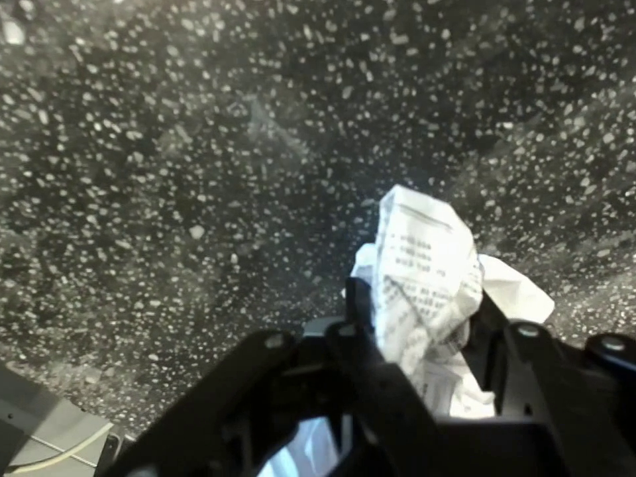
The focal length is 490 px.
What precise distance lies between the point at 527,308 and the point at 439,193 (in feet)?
0.203

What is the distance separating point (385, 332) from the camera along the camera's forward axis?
0.439 feet

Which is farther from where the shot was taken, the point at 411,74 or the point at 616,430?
the point at 411,74

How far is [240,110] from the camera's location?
0.451 ft

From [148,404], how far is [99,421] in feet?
1.391

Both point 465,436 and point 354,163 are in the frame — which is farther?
point 354,163

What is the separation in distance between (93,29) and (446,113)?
96 mm

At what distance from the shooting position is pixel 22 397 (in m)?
0.514

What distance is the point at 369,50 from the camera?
127 millimetres

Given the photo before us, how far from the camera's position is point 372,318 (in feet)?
0.455

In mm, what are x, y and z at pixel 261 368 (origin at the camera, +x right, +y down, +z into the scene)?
(-13, 29, 108)

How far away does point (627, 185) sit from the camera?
0.499 feet

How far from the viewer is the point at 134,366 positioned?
0.682 feet

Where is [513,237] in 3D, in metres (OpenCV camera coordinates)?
(0.067, 0.000, 0.165)

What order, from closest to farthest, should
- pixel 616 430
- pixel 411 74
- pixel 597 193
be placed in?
pixel 616 430
pixel 411 74
pixel 597 193

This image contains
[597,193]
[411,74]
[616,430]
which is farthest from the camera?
[597,193]

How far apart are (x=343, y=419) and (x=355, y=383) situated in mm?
13

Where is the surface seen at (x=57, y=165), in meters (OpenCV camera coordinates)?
(-0.079, -0.022, 0.149)

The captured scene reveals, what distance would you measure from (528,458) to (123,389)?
0.183m

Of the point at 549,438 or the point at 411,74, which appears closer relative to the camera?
the point at 549,438

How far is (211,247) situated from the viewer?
16.8cm

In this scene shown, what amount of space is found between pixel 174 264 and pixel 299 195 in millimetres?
53

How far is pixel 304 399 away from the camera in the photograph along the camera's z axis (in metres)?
0.117
